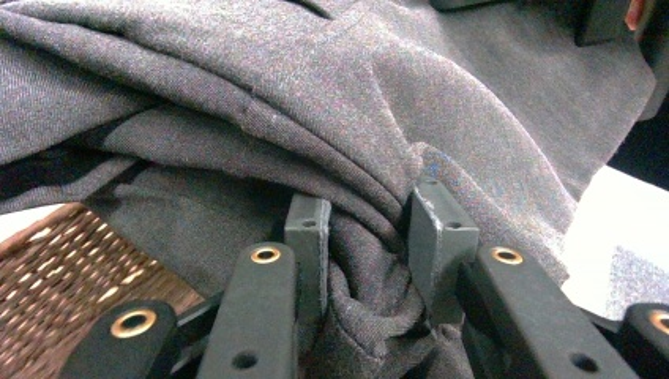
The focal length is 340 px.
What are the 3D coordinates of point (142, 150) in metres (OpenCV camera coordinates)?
(-0.051, -0.010, 0.090)

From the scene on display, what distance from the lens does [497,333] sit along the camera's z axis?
0.061 m

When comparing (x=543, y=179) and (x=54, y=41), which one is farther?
(x=543, y=179)

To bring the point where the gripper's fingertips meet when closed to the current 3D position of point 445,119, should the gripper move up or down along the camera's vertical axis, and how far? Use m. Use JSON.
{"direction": "up", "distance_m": 0.029}

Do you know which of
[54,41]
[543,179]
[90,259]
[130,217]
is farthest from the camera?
[90,259]

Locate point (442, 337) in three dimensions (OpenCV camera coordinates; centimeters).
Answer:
(2.7, 3.7, 8.7)

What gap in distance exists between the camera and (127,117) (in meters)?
0.090

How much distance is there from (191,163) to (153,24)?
0.109 feet

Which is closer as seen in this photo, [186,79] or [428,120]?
[186,79]

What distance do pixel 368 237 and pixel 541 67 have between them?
0.140 meters

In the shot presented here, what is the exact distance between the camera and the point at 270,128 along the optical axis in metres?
0.079

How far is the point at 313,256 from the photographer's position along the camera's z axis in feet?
0.255

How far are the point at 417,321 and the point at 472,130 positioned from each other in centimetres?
6.4

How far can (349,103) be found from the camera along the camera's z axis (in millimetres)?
86

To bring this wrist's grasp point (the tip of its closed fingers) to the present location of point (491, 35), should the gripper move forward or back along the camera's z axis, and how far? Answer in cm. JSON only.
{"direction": "forward", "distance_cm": 4.8}

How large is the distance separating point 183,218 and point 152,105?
0.033 metres

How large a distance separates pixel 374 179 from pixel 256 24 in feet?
0.160

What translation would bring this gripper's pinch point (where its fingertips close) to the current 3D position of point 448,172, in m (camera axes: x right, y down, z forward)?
(0.024, -0.012, -0.013)

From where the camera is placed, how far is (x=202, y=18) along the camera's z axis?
0.080 meters

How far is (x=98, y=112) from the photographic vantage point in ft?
0.280

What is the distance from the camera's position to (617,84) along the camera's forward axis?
0.171 m

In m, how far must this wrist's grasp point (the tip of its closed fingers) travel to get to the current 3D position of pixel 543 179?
0.068

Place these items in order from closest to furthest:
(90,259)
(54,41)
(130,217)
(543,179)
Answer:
(54,41), (130,217), (543,179), (90,259)

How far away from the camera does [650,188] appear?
44.21 inches

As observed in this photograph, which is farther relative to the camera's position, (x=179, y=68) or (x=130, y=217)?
(x=130, y=217)

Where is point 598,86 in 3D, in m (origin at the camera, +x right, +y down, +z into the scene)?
(0.132, -0.052, 0.170)

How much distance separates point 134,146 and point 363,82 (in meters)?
0.063
